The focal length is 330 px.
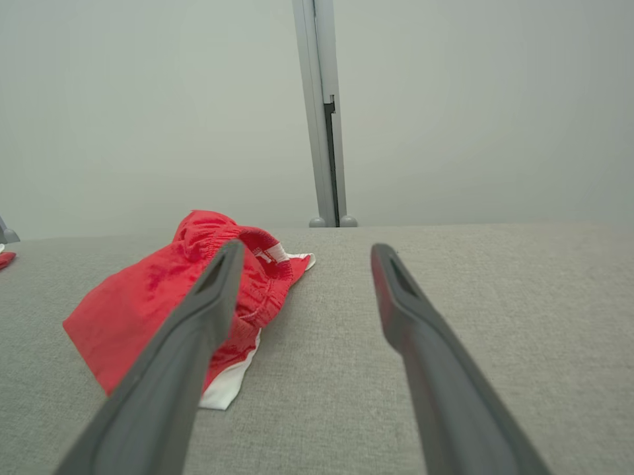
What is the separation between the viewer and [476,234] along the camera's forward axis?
0.378 metres

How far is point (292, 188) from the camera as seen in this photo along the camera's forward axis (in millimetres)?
709

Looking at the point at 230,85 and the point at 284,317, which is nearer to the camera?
the point at 284,317

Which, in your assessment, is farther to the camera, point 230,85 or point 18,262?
point 230,85

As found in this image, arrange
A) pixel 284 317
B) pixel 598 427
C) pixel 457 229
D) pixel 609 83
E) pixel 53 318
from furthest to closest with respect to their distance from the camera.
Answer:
pixel 609 83
pixel 457 229
pixel 53 318
pixel 284 317
pixel 598 427

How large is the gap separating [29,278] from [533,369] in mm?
541

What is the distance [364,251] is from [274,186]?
0.402 m

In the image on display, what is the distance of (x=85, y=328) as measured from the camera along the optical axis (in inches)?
8.32

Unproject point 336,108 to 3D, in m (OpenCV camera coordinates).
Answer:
(0.037, -0.247, 0.615)

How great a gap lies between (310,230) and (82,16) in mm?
643

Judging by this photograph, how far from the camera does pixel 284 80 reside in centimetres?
60.4

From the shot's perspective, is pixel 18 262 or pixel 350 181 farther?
pixel 350 181

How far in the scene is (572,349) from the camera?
22.1 centimetres

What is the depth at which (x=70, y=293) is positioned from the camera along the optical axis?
1.134 ft

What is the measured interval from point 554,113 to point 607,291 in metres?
0.423

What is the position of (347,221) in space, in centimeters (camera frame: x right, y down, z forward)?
(6.7, -3.6, 72.4)

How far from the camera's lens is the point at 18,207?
878 mm

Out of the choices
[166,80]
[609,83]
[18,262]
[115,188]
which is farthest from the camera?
[115,188]

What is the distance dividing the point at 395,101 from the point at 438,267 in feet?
1.277

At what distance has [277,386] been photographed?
0.713 feet

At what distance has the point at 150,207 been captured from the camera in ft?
2.617

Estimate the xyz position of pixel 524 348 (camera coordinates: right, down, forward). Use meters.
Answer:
(0.145, 0.078, 0.225)

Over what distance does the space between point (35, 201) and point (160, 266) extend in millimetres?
937
